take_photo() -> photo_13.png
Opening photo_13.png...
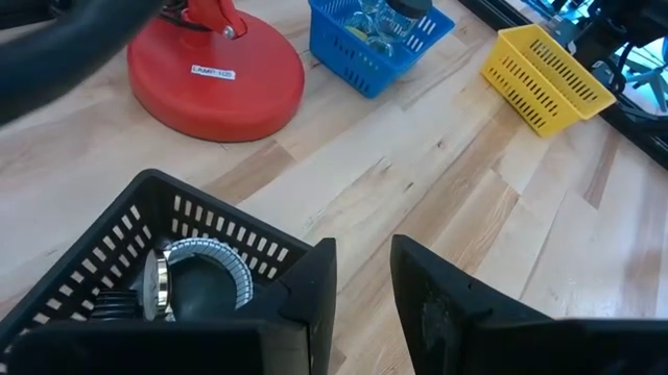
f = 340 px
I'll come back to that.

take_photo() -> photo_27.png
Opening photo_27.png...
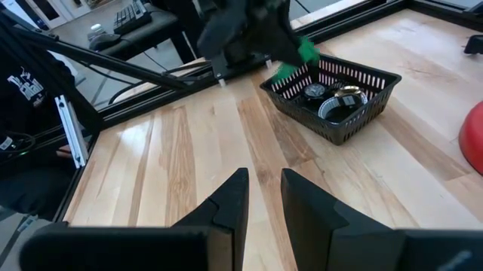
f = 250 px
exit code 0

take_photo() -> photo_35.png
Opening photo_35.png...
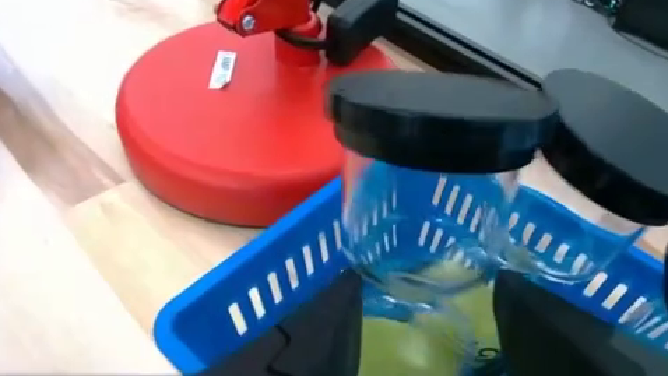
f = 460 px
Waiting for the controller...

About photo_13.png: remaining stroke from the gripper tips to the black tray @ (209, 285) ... 84 millimetres
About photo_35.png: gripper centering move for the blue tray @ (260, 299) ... Left by 46 millimetres / down by 14 millimetres
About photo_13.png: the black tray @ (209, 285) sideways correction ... Left by 91 millimetres
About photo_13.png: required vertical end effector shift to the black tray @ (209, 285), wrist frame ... Down by 74 millimetres
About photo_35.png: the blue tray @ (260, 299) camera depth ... 131 millimetres
